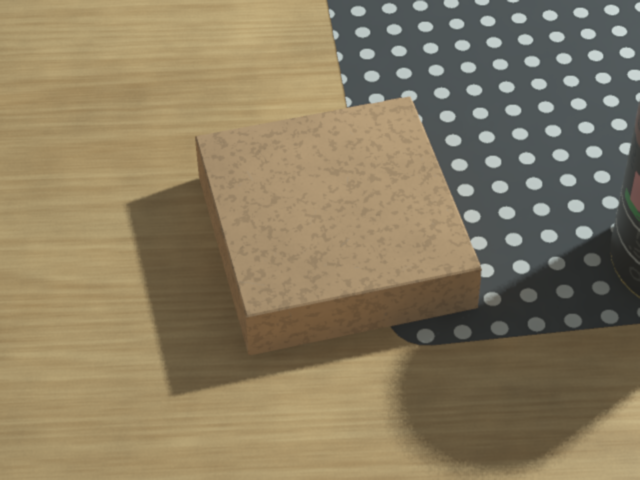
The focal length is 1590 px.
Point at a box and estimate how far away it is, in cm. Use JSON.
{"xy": [335, 225], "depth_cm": 74.3}
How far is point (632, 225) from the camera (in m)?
0.72
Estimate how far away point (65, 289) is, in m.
0.76
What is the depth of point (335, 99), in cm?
84.1
